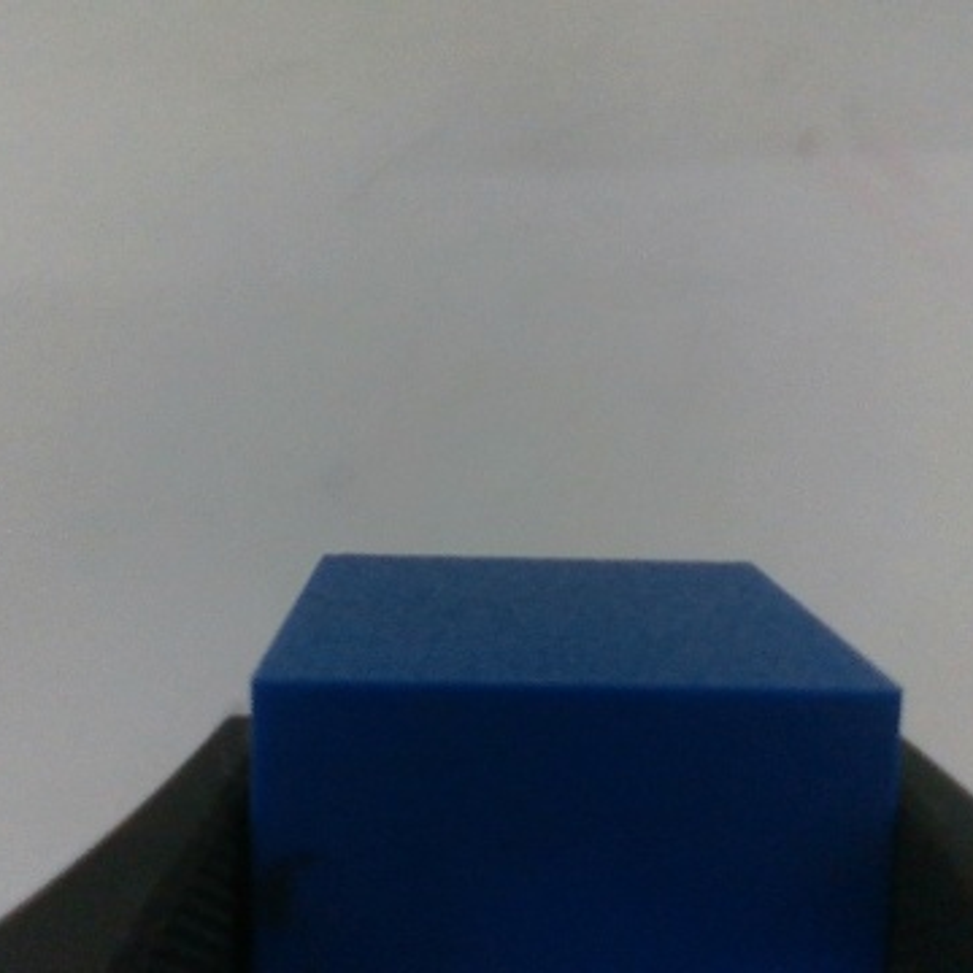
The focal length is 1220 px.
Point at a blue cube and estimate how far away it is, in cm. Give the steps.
Location: (577, 744)
Edge pixels: (252, 763), (895, 763)
Apparent size = 895 - 252 = 643 px
Real size ≈ 5.3 cm
Depth = focal length * real size / apparent size = 1220 * 5.3 / 643 = 10.1 cm
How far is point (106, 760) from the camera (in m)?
0.280
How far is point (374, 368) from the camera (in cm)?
28.0
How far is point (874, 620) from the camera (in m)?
0.286
